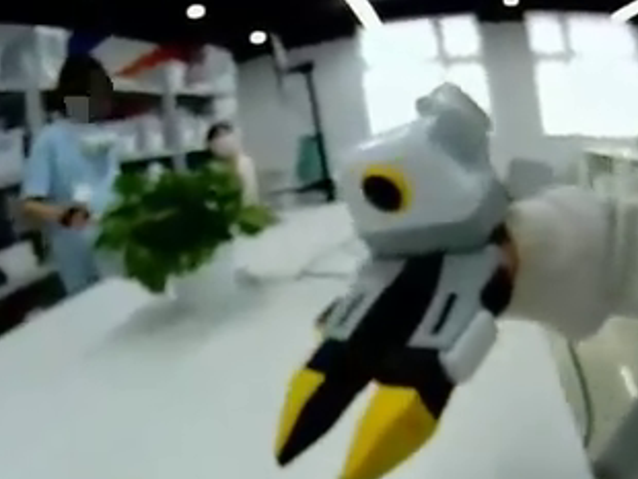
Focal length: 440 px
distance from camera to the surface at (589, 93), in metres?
4.34m
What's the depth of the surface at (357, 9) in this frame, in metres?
4.27m
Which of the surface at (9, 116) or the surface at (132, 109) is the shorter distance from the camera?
The surface at (9, 116)
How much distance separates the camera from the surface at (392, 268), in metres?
0.24m
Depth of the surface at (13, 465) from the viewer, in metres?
0.39m
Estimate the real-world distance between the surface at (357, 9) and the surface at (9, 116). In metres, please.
3.54m
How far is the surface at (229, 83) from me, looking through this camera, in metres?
4.61m
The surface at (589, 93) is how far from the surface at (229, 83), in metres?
4.18m
